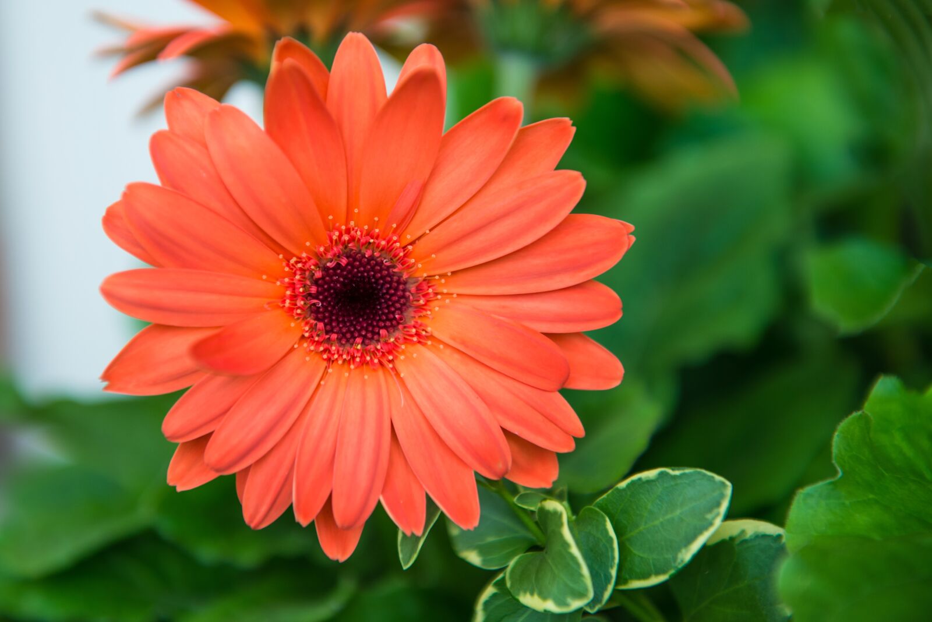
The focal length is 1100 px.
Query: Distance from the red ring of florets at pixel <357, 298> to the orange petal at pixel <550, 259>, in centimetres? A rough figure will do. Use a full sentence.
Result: The distance separating the orange petal at pixel <550, 259> and the red ring of florets at pixel <357, 298> is roughly 5 centimetres.
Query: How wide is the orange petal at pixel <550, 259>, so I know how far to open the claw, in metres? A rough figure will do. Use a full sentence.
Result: To fit around the orange petal at pixel <550, 259>, the fingers should spread 0.01 metres.
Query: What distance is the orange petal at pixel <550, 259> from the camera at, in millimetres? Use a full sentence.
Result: Seen from the camera, the orange petal at pixel <550, 259> lies at a depth of 187 millimetres.
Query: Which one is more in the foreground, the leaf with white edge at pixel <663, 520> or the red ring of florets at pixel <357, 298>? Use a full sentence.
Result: Of the leaf with white edge at pixel <663, 520> and the red ring of florets at pixel <357, 298>, nearest the camera position is the leaf with white edge.
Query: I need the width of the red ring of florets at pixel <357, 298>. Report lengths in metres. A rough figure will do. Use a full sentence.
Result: Measured across, the red ring of florets at pixel <357, 298> comes to 0.03 metres.
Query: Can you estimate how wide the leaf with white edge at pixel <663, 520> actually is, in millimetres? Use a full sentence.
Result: The leaf with white edge at pixel <663, 520> measures 17 millimetres across.
